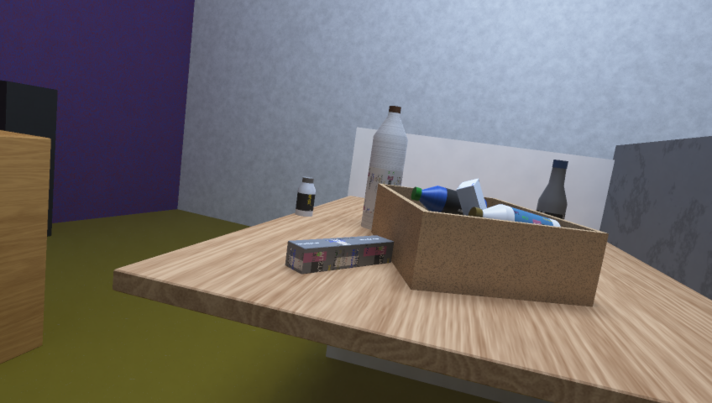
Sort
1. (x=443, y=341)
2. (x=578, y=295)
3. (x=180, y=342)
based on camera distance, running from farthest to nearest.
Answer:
1. (x=180, y=342)
2. (x=578, y=295)
3. (x=443, y=341)

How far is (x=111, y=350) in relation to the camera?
161.5cm

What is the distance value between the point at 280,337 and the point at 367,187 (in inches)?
44.78

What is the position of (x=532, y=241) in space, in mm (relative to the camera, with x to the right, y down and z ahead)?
(270, 61, 639)

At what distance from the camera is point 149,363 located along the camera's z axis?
5.123 ft

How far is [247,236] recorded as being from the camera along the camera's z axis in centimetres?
81.1

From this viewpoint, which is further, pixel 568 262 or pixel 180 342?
pixel 180 342

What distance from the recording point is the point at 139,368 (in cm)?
152.7

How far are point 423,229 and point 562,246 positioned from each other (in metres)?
0.222

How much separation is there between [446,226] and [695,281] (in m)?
0.644

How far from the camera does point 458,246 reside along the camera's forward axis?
62.6 cm

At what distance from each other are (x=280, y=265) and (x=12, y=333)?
139.3 centimetres

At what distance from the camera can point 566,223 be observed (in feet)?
2.429

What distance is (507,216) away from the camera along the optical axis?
2.348 feet

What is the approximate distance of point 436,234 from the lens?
0.620 meters

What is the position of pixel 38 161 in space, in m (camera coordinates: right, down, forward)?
(-1.100, -0.138, 1.448)

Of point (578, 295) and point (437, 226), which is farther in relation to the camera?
point (578, 295)

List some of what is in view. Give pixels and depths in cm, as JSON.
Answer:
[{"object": "bottle", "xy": [306, 197], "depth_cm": 109.4}, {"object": "box", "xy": [337, 253], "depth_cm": 67.0}]
